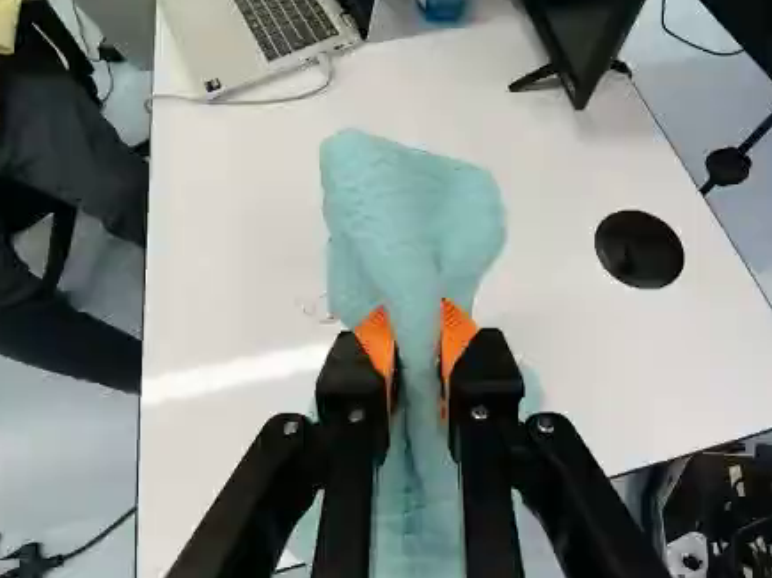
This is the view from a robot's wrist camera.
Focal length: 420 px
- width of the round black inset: 9 cm
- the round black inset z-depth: 43 cm
